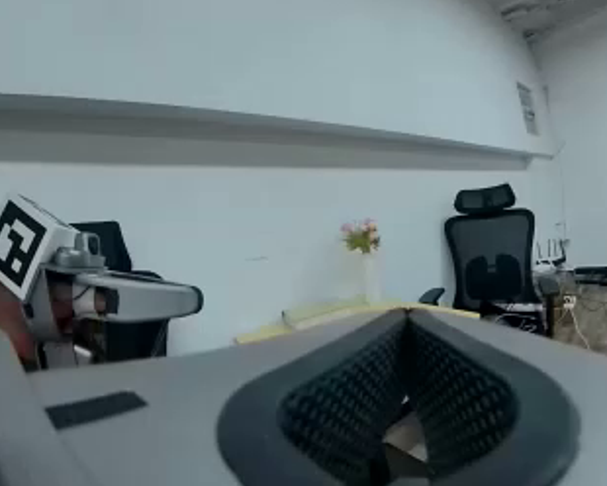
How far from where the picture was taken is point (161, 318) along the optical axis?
0.876ft

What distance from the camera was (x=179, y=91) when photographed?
0.893 m

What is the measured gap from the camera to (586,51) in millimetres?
1825

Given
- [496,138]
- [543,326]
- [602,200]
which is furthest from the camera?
[602,200]

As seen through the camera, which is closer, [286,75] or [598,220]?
[286,75]

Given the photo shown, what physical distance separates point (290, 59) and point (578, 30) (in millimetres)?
3633

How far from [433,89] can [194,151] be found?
131.1 cm

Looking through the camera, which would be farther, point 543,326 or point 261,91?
point 543,326

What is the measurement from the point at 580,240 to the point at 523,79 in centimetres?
205.6

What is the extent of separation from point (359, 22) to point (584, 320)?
2672mm

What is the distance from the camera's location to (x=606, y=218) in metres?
2.147

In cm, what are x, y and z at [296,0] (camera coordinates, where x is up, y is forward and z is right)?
(100.6, 104.2, -10.6)

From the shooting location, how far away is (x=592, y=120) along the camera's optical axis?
202.0cm

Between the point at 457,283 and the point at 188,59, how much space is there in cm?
168.3

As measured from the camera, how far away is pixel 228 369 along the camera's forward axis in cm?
7.7

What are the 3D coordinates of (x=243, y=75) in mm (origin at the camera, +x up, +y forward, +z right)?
(568, 980, -243)

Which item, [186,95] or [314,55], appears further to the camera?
[314,55]

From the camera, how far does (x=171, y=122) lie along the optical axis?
1044 millimetres

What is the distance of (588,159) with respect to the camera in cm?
218.3

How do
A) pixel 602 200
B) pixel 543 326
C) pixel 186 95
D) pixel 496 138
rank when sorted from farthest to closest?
pixel 602 200 > pixel 496 138 > pixel 543 326 > pixel 186 95

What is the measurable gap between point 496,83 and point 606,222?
7.053 feet

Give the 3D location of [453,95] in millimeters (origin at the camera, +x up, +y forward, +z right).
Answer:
(923, 1531, 903)

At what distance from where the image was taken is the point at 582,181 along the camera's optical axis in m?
2.308
